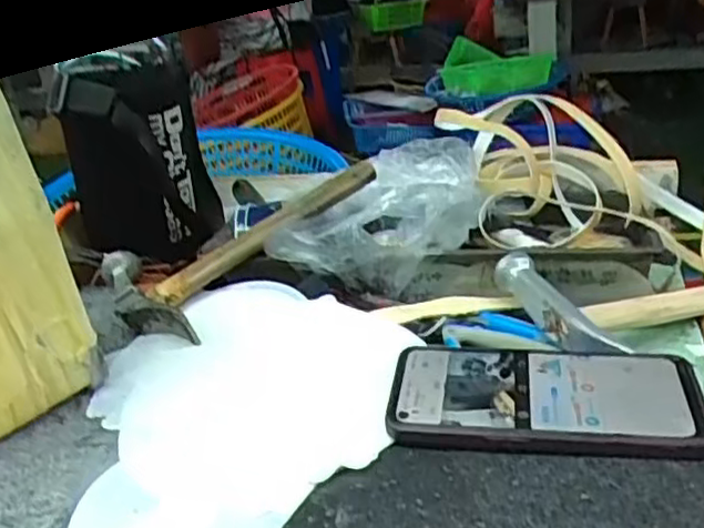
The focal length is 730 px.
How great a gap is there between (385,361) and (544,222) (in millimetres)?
207

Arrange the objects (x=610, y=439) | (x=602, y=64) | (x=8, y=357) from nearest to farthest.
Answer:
(x=610, y=439)
(x=8, y=357)
(x=602, y=64)

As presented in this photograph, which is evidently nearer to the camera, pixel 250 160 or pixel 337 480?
pixel 337 480

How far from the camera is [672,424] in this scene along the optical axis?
1.188 ft

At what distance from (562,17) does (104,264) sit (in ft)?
7.316

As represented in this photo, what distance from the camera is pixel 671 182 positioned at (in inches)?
23.89

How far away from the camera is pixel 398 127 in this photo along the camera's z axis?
2.731m

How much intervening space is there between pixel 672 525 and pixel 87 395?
337 millimetres

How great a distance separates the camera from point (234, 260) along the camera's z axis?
52.6 cm

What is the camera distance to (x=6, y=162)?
1.292 feet

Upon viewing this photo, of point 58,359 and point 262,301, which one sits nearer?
point 58,359

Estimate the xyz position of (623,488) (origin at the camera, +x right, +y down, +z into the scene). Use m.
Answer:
(0.129, 0.107, 0.346)

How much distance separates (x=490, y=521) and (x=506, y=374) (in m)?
0.098

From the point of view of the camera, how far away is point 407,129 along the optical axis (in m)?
2.725

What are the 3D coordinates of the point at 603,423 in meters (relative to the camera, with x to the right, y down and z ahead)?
(0.128, 0.081, 0.371)

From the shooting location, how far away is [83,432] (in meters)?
0.425

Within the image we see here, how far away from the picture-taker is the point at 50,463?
40.2 cm

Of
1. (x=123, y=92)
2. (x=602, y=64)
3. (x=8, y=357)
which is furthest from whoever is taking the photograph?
(x=602, y=64)

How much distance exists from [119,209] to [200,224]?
0.073 meters

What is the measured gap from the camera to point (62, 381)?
0.439m

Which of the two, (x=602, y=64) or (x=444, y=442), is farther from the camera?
(x=602, y=64)

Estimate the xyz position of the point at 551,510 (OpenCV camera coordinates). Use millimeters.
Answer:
(93, 115, 338)

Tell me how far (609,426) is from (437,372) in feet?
0.322
